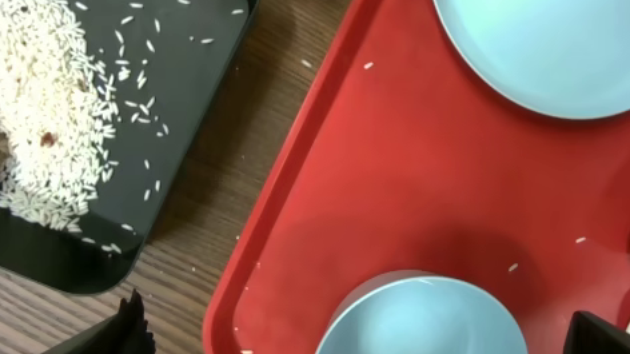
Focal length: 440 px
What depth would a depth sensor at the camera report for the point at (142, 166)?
About 250 millimetres
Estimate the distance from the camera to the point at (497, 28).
About 245 millimetres
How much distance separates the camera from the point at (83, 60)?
About 242 millimetres
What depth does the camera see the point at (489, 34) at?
About 245 millimetres
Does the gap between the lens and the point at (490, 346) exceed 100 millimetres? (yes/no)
Yes
